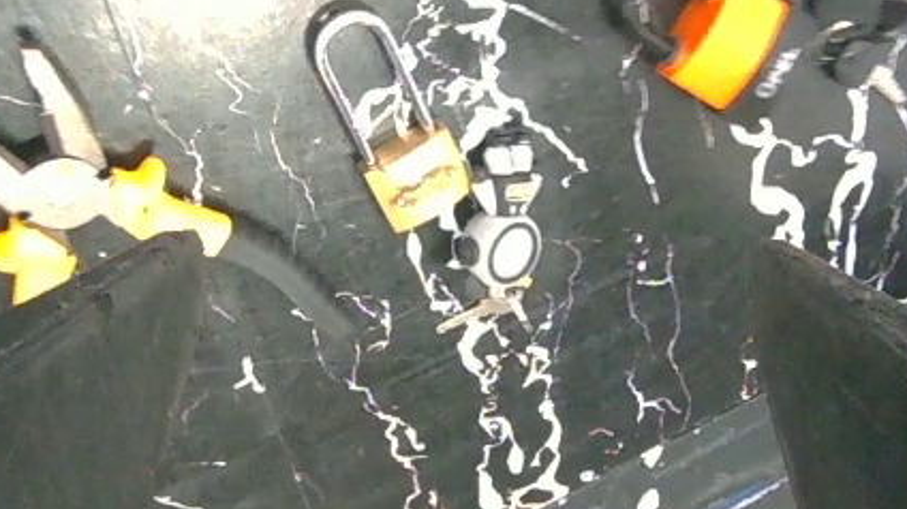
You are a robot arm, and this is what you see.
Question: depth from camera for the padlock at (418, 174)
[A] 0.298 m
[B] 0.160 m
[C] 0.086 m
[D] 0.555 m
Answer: [A]

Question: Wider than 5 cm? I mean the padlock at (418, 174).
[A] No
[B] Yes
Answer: [A]

